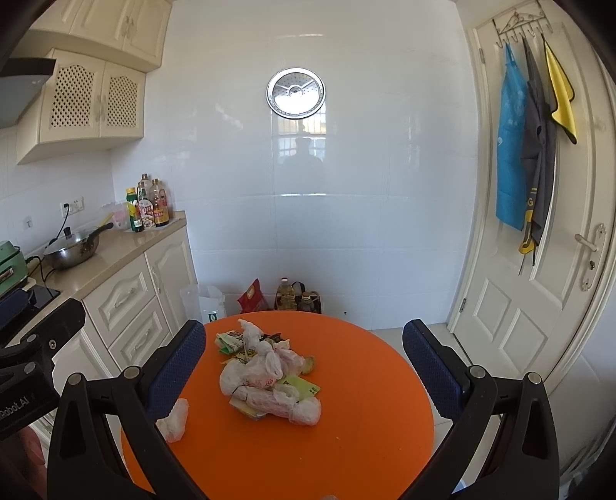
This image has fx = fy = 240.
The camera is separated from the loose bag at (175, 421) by 0.276 m.
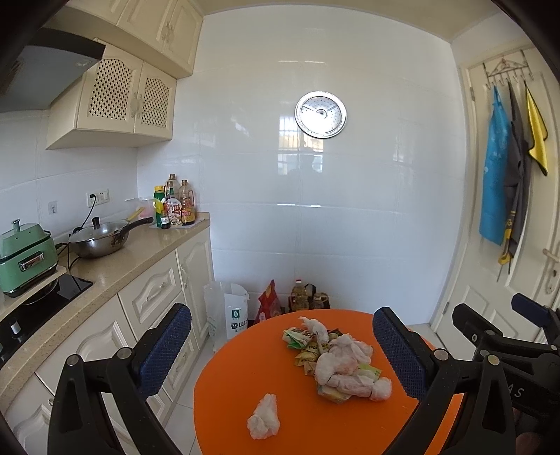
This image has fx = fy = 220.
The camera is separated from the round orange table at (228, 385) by 0.353 m.
